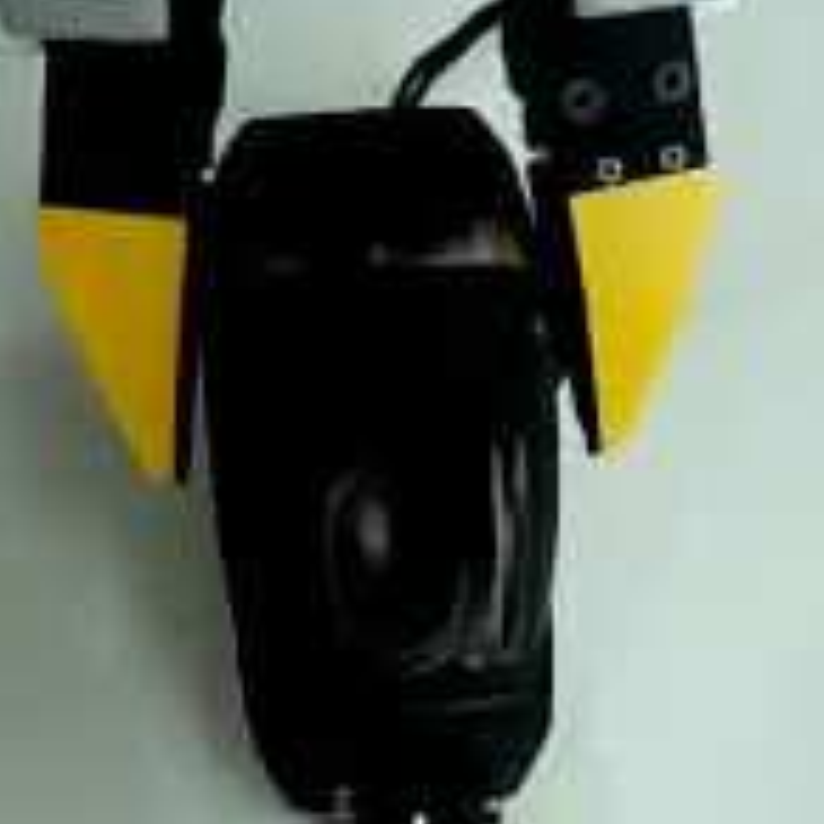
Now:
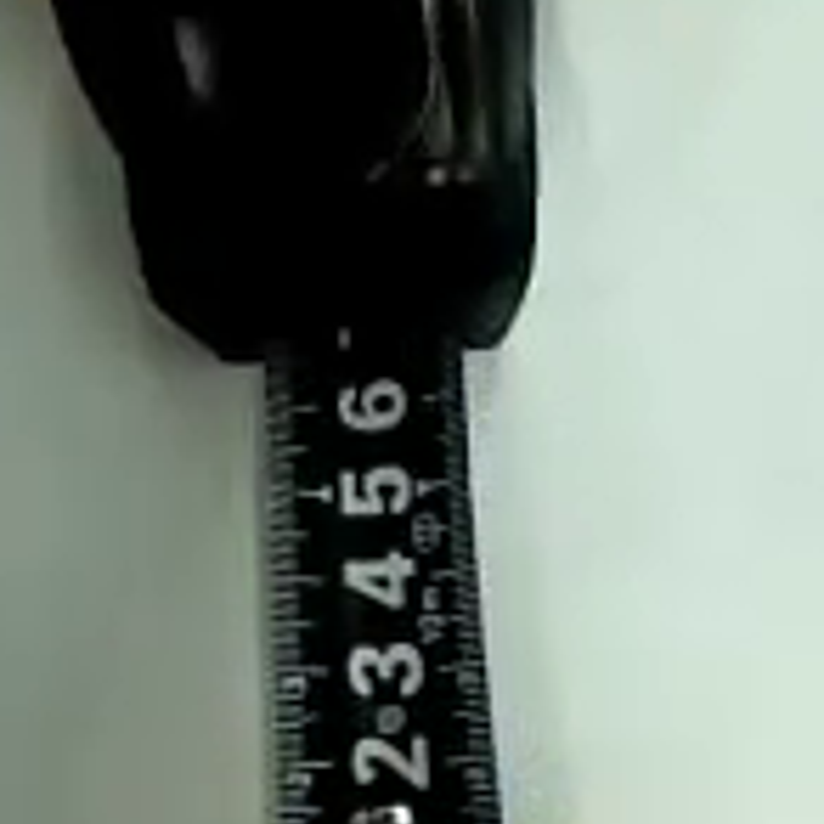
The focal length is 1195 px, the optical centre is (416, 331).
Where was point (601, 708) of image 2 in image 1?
out of view
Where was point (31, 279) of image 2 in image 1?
[108, 682]
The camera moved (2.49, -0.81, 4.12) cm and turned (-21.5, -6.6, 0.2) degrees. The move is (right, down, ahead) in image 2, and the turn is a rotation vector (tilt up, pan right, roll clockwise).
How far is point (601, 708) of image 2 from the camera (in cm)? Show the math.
Match in image 1: out of view, so can't triangulate
Depth: about 13.2 cm
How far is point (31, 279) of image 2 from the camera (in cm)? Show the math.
Match in image 1: (108, 682)
Lens distortion: too large to triangulate
Depth: about 15.8 cm
